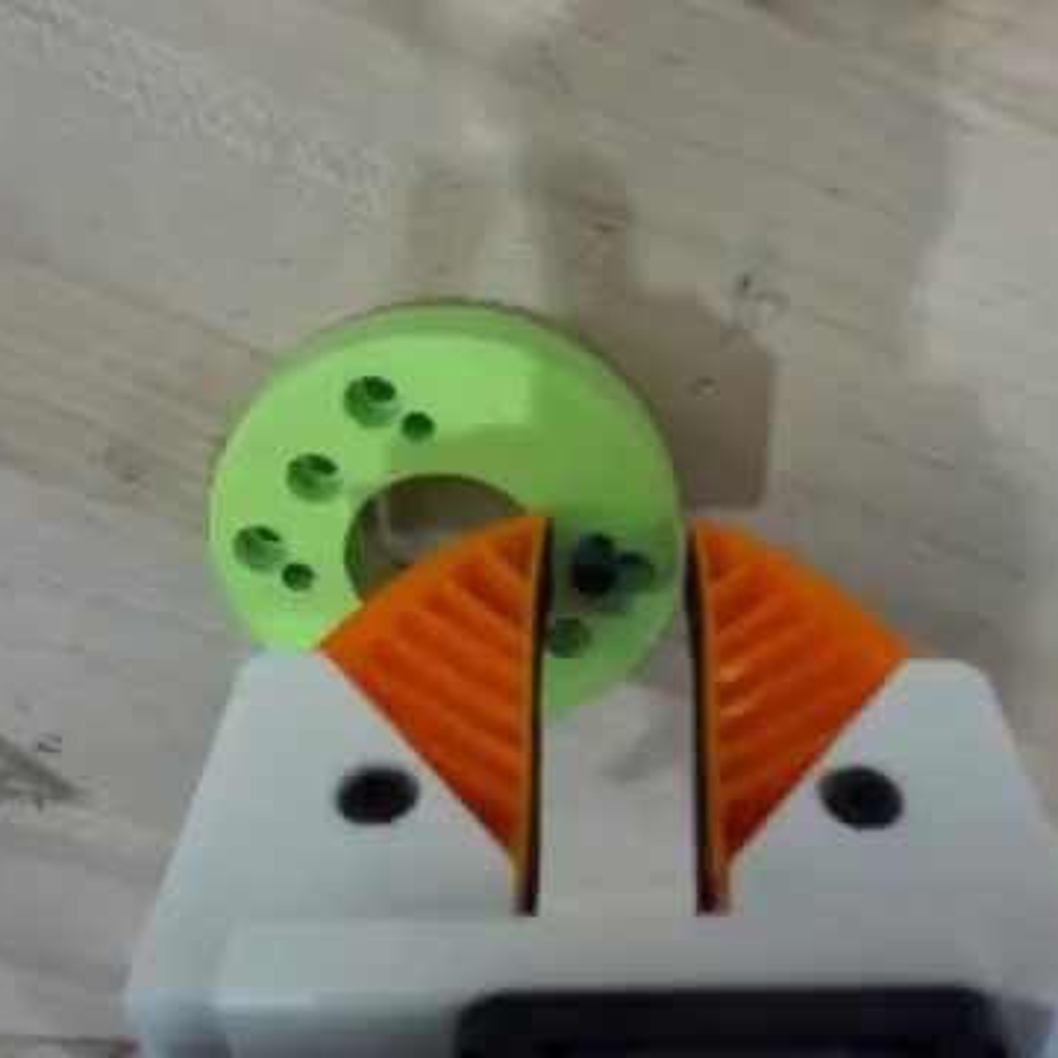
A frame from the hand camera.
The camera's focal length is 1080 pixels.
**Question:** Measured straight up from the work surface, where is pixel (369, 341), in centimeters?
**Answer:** about 1.7 centimeters

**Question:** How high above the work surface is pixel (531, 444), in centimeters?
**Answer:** about 1.9 centimeters

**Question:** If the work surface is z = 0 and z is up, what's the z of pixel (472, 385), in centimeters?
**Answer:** about 1.8 centimeters

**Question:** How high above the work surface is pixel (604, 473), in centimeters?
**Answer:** about 1.9 centimeters

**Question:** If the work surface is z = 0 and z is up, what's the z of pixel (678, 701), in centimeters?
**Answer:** about 0.0 centimeters

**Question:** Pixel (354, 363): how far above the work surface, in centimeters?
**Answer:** about 1.8 centimeters

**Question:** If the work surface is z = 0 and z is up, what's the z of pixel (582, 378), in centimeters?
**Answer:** about 1.6 centimeters

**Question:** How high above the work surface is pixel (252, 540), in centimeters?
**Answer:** about 1.5 centimeters

